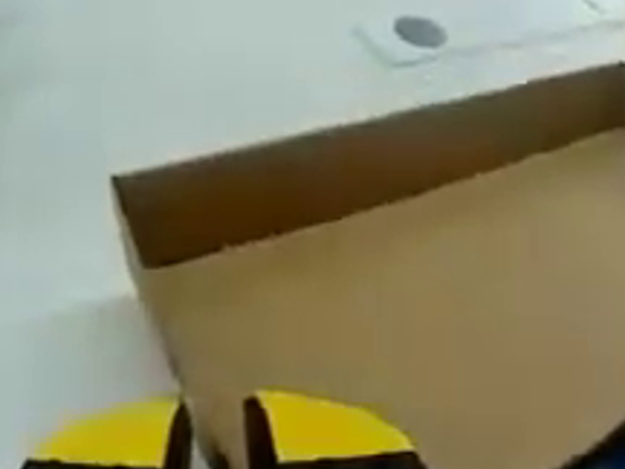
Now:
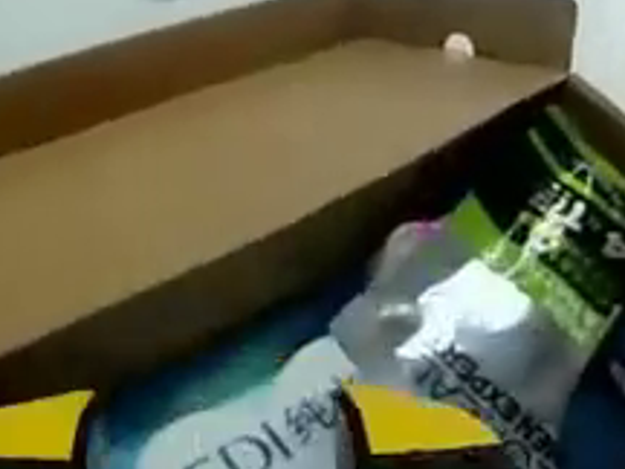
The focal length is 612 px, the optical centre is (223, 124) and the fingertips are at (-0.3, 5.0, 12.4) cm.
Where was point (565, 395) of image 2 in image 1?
out of view
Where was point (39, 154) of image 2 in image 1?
[304, 246]
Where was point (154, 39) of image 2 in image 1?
[432, 115]
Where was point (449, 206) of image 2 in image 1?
out of view
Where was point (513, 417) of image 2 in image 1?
out of view
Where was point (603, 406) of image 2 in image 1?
out of view
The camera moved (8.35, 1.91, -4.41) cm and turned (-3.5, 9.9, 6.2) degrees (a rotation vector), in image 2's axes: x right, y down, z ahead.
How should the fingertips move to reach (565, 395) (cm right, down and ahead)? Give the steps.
In image 1: out of view, so can't triangulate
Depth by eye ≈ 16.5 cm
Right of the camera ≈ 11.3 cm
Down from the camera ≈ 8.9 cm
From the fingertips = (right, down, depth) − fingertips = (11.3, 8.9, 16.5) − (-0.3, 5.0, 12.4) = (11.6, 3.9, 4.1) cm
Between the fingers? no
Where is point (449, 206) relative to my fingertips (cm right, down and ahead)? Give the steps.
In image 1: out of view, so can't triangulate
Depth by eye ≈ 24.9 cm
Right of the camera ≈ 9.7 cm
Down from the camera ≈ 3.5 cm
From the fingertips = (right, down, depth) − fingertips = (9.7, 3.5, 24.9) − (-0.3, 5.0, 12.4) = (10.0, -1.5, 12.5) cm
Between the fingers? no
